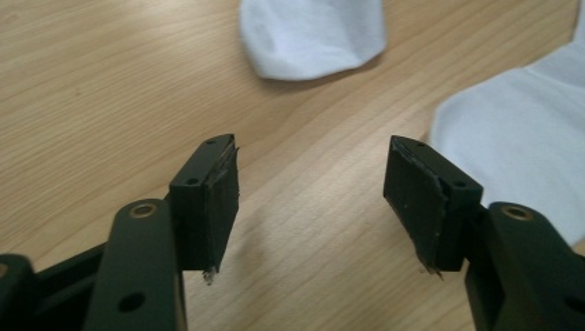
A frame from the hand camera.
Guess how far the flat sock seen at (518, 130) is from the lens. That's 15.4 cm.
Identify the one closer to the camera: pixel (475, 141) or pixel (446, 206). That's pixel (446, 206).
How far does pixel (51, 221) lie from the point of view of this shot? That's 13.3 cm.
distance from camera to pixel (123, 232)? Estimated at 6.7 cm.
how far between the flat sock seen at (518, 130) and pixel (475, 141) roughly 2.7 cm
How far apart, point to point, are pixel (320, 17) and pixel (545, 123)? 13.7 cm or so.
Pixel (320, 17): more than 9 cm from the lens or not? yes
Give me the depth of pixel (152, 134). I'd say 15.4 cm.
